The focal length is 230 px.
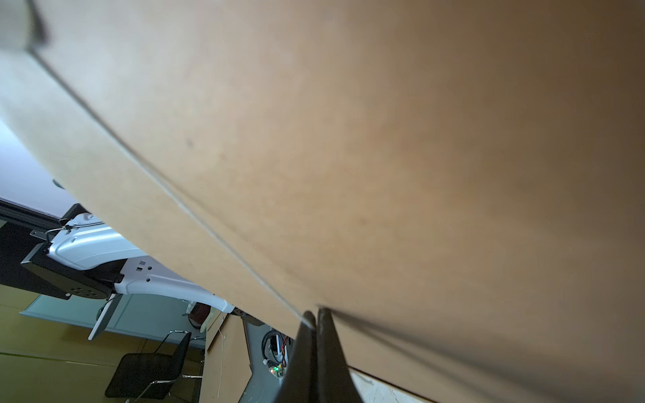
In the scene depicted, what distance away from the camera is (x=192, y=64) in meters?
0.04

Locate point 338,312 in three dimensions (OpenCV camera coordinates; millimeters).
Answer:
(10, 47, 96)

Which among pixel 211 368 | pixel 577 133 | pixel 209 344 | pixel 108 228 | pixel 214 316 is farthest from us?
pixel 214 316

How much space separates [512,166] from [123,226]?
148mm

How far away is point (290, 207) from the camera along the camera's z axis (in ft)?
0.18

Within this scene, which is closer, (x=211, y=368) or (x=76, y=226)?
(x=76, y=226)

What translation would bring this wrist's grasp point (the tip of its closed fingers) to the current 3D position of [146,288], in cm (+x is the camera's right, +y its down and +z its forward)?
(-26.6, 9.0, 26.2)

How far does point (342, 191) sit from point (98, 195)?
0.351 feet

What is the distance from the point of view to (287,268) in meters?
0.09

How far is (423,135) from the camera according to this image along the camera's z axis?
3.6 cm

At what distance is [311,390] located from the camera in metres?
0.06

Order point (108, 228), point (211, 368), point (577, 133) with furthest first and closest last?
point (211, 368), point (108, 228), point (577, 133)

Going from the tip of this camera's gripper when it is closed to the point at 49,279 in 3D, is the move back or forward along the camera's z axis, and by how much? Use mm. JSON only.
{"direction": "forward", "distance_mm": 193}

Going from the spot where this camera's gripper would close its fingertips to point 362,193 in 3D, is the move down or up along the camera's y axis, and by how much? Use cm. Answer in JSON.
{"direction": "up", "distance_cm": 5.1}

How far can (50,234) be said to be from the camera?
10.78 inches

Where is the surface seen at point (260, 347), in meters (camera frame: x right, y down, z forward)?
(-0.138, 0.367, 0.577)

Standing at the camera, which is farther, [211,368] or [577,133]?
[211,368]

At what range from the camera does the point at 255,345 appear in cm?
60.1

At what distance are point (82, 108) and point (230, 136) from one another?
3.9 cm

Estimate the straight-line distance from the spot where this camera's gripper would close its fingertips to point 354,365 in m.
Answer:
0.07

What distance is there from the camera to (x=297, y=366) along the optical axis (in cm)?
6.5

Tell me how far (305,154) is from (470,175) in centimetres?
2.8

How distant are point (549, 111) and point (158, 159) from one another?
0.08 metres

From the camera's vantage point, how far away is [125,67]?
0.04m

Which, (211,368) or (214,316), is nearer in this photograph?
(211,368)

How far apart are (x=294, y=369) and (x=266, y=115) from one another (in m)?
0.06

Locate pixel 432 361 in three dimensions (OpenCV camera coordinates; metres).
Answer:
(0.050, 0.067, 0.096)
